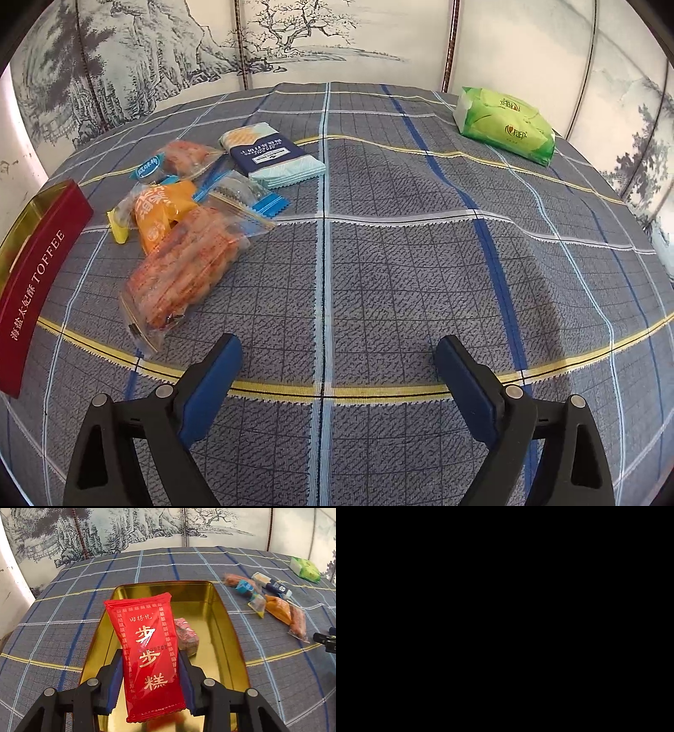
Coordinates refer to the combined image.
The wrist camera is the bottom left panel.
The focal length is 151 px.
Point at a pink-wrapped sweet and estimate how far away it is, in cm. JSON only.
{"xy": [187, 638], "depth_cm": 18.9}
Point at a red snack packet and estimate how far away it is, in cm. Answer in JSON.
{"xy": [148, 654], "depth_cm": 11.0}
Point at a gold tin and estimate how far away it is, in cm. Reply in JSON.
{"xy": [224, 626], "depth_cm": 20.4}
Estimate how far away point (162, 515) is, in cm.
57.4
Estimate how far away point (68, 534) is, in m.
0.576
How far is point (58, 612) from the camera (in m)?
0.323
